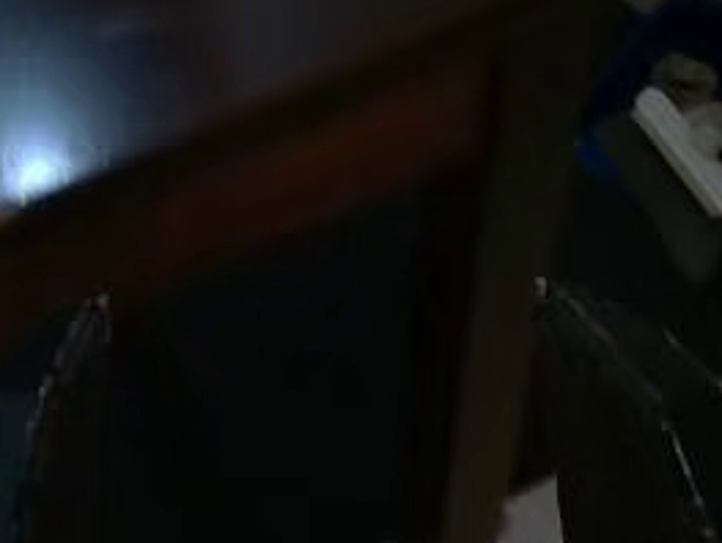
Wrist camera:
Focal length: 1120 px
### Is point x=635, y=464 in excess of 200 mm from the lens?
nope

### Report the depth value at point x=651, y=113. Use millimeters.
Somewhere near 1229 mm.

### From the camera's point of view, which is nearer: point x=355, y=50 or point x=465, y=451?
That's point x=355, y=50.

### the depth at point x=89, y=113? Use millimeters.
Roughly 330 mm from the viewpoint.

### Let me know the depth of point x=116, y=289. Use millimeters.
Roughly 345 mm from the viewpoint.

